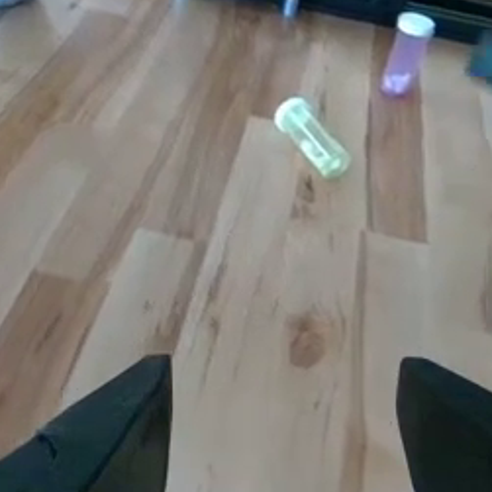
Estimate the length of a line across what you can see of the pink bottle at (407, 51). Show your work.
True size ≈ 6.3 cm
Endpoints: (396, 95), (418, 14)
Size in the image = √((418 − 396)² + (95 − 14)²) = 84 px
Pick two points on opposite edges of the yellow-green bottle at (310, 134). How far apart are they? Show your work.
True size ≈ 6.7 cm
Endpoints: (282, 103), (344, 171)
Size in the image = √((344 − 282)² + (171 − 103)²) = 92 px
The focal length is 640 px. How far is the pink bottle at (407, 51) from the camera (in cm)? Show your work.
Distance from the camera = focal length × true size ÷ size in the image = 640 × 6.3 ÷ 84 = 48.0 cm
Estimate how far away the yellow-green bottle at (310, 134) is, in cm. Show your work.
Distance from the camera = focal length × true size ÷ size in the image = 640 × 6.7 ÷ 92 = 46.6 cm
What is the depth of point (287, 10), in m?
0.596
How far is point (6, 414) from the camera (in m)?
0.283
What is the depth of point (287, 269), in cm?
36.9
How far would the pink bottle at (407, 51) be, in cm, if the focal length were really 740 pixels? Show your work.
Distance from the camera = focal length × true size ÷ size in the image = 740 × 6.3 ÷ 84 = 55.5 cm
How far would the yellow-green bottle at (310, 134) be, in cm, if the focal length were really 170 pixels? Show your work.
Distance from the camera = focal length × true size ÷ size in the image = 170 × 6.7 ÷ 92 = 12.4 cm
